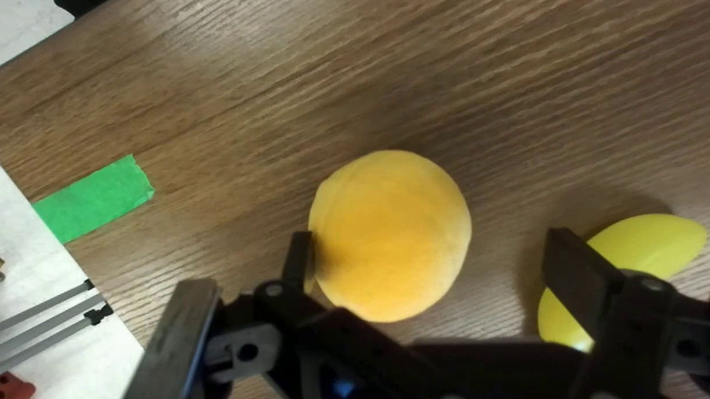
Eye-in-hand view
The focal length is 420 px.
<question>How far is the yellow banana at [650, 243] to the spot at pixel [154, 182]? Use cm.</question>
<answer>Roughly 23.5 cm.</answer>
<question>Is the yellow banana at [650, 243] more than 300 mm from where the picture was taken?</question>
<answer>no</answer>
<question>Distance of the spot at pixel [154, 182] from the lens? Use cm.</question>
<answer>21.3 cm, roughly.</answer>
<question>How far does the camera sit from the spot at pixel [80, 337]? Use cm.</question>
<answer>Approximately 117.4 cm.</answer>
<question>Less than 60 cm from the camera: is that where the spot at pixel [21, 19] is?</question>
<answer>no</answer>
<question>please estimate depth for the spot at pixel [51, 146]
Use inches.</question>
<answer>I'd estimate 8.2 in.</answer>
